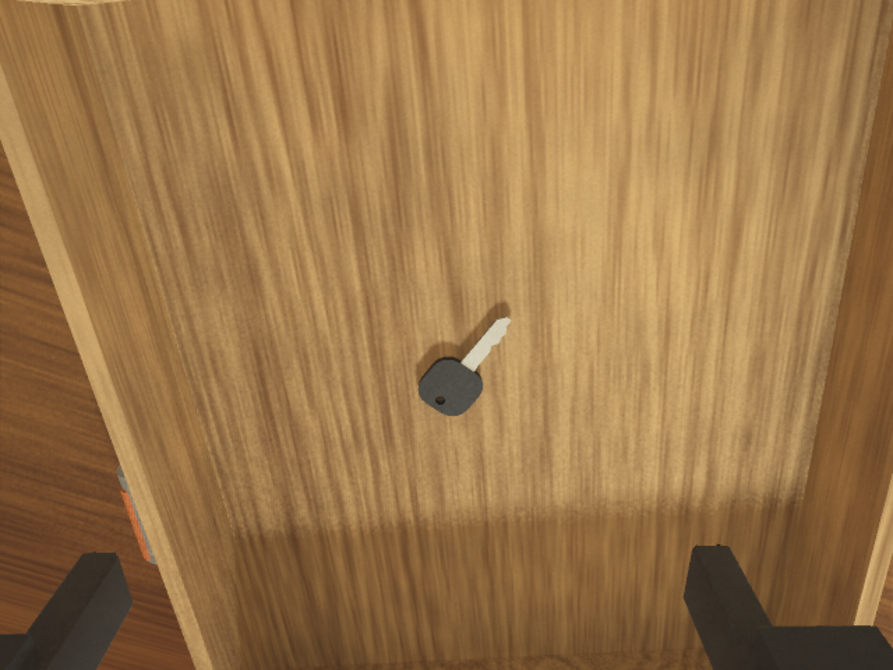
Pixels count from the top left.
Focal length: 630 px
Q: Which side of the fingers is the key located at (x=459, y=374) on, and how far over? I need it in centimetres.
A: 1.2 centimetres to the right
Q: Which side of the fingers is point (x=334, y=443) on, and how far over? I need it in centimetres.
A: 3.9 centimetres to the left
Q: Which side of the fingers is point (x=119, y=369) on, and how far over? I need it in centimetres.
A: 9.7 centimetres to the left
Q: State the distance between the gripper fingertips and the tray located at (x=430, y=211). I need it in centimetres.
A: 13.4 centimetres
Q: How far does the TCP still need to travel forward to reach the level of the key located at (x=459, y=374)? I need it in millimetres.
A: 126 millimetres
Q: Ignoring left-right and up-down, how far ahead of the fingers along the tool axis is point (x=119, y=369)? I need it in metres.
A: 0.090 metres
